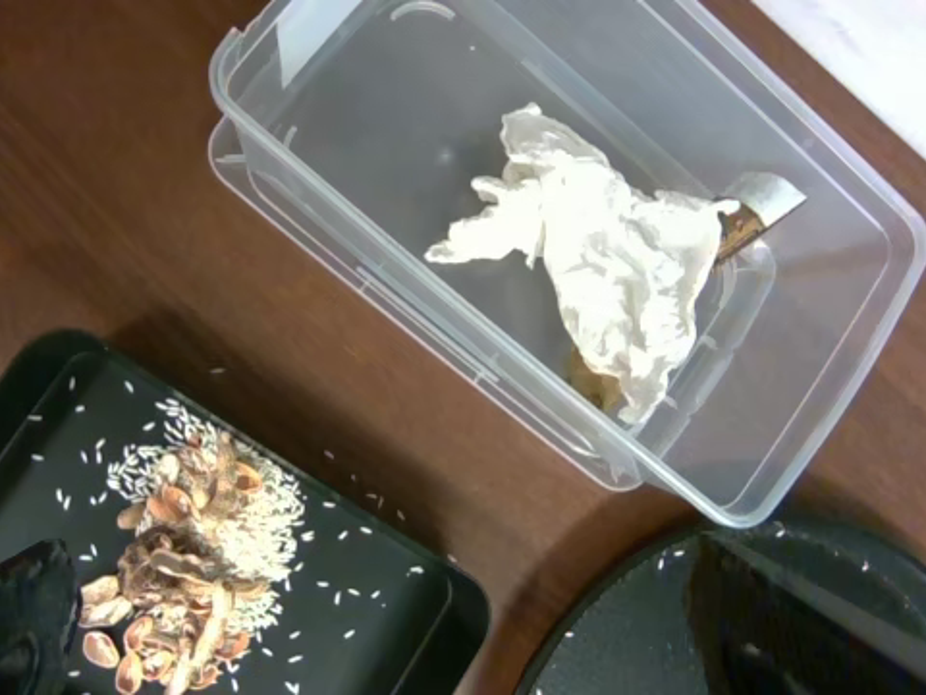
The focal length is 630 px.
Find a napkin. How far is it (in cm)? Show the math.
Location: (589, 244)
Opposite edges: (478, 197), (696, 322)
Apparent span = sqrt((696 - 478)**2 + (322 - 197)**2) = 251 px
True span ~ 14.1 cm
Depth = focal length * true span / apparent span = 630 * 14.1 / 251 = 35.4 cm
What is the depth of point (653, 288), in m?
0.311
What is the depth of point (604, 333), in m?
0.323
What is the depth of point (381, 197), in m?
0.367
